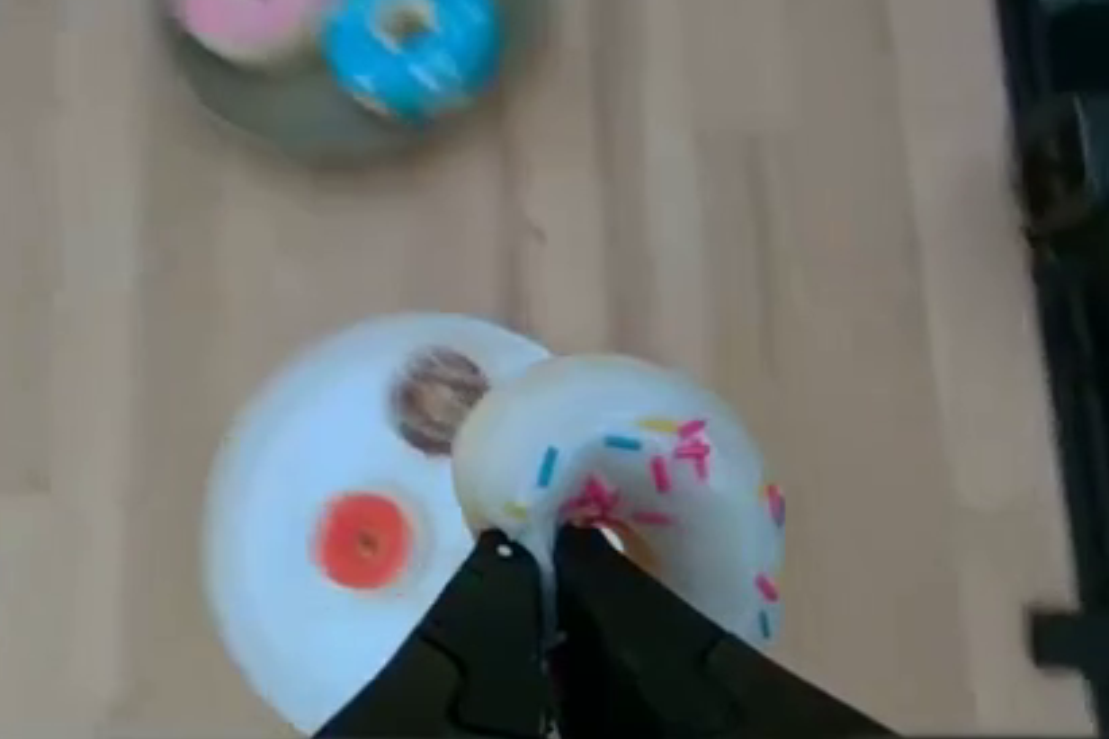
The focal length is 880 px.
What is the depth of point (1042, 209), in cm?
36.2
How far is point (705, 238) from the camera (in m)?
0.41
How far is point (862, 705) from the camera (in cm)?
36.9
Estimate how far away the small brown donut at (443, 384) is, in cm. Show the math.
Actual size ~ 4.6 cm
Edges: (408, 440), (461, 353)
Apparent size = sqrt((461 - 408)**2 + (440 - 353)**2) = 102 px
Depth = focal length * actual size / apparent size = 880 * 4.6 / 102 = 39.7 cm
